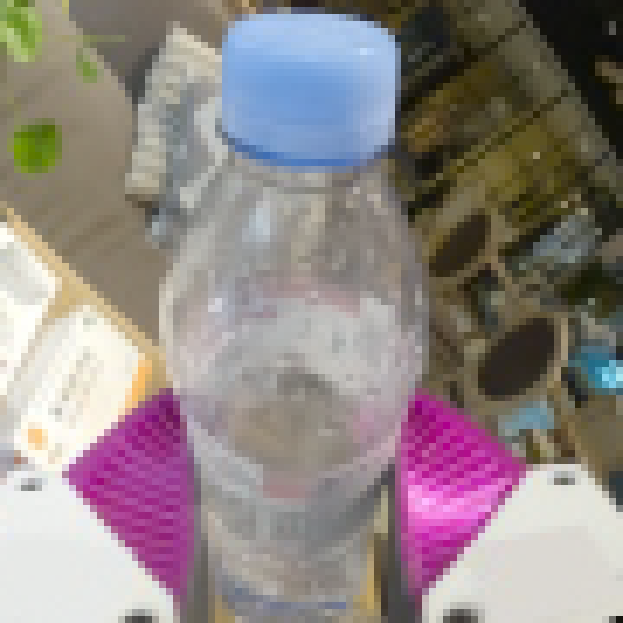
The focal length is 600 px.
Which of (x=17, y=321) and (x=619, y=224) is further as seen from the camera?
(x=619, y=224)

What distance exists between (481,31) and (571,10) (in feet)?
3.17

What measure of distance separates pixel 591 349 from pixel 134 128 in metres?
5.96

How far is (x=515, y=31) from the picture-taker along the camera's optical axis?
5419 millimetres

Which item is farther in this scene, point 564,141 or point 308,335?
point 564,141

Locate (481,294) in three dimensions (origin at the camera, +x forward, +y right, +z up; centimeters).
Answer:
(566.6, 161.4, 11.4)

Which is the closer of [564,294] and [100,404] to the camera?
[100,404]

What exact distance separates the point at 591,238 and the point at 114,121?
6.19m

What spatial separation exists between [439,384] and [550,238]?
4.25m

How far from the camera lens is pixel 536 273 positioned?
250.71 inches

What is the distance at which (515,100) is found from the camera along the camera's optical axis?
227.03 inches

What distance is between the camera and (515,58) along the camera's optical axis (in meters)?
5.56

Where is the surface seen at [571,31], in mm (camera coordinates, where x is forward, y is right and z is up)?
(5040, 2584, 2575)

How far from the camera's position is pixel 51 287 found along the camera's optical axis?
0.50 m

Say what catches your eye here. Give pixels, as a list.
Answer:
- light blue cap (308, 86)
- clear plastic water bottle (294, 335)

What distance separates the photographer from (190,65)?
1.18m

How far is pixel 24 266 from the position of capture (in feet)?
1.57

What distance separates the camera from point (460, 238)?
3.01 metres
